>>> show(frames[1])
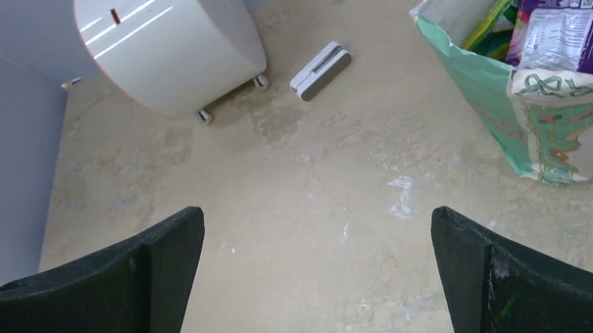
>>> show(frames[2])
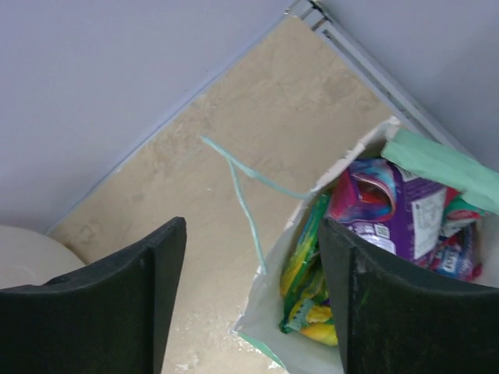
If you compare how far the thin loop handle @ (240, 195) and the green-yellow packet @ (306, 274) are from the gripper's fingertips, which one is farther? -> the thin loop handle
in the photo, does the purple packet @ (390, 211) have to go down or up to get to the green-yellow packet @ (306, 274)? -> down
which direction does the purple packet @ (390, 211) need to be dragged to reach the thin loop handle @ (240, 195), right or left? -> left
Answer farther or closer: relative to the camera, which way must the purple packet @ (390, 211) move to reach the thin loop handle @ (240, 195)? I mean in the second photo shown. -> farther
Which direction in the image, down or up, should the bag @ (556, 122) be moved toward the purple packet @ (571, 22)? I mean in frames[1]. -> up
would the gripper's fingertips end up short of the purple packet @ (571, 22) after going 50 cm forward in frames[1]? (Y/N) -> N
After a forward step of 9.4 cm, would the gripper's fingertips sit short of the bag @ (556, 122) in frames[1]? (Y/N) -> Y
